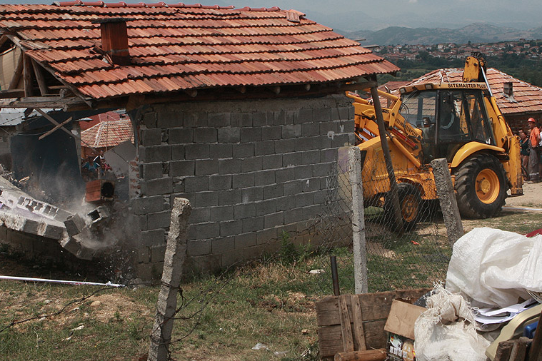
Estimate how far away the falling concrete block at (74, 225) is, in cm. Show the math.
Edge pixels: (65, 228), (84, 220)
Physical size ~ 24.9 cm
Size in the image = sqrt((84 - 65)**2 + (228 - 220)**2) = 21 px
Focal length ~ 610 px
Depth = focal length * physical size / size in the image = 610 * 24.9 / 21 = 723.3 cm
